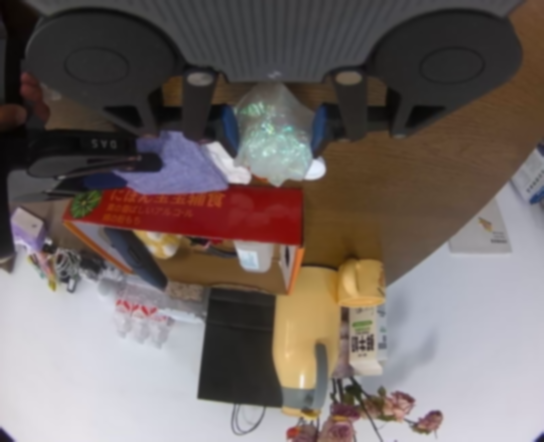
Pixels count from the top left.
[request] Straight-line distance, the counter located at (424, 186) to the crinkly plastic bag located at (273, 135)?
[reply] 220mm or so.
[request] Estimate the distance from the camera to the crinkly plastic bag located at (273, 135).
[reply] I'd estimate 131mm.
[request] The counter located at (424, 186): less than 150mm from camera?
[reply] Nope
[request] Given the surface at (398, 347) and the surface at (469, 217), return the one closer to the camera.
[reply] Looks like the surface at (469, 217).
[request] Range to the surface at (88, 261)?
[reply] Roughly 659mm.
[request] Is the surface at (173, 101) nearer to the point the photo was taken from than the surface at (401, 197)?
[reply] Yep
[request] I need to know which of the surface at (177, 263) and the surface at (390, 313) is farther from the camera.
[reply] That's the surface at (390, 313).
